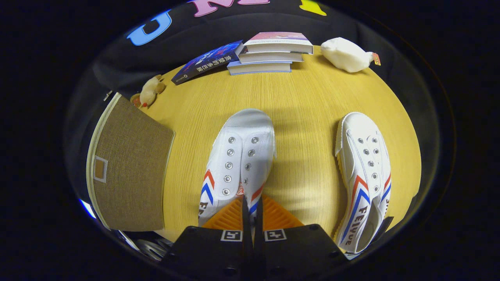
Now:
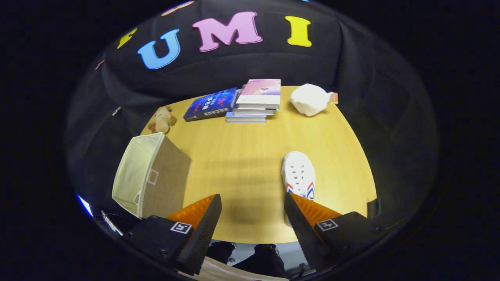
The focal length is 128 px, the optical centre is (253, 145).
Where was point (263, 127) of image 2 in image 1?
[288, 78]
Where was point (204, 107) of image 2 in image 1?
[197, 63]
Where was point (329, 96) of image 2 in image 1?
[369, 54]
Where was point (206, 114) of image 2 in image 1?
[201, 70]
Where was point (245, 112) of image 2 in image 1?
[258, 58]
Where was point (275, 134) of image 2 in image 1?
[311, 88]
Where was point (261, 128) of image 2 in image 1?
[286, 80]
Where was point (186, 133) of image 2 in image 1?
[172, 99]
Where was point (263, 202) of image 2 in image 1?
[302, 212]
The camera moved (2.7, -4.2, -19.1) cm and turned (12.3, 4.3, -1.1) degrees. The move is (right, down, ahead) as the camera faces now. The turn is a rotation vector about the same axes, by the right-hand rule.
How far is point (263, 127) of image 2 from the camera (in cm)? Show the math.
Match in image 1: (288, 78)
Lens distortion: too large to triangulate
Depth ≈ 48.5 cm
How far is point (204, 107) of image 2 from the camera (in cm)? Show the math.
Match in image 1: (197, 63)
Lens distortion: too large to triangulate
Depth ≈ 53.9 cm
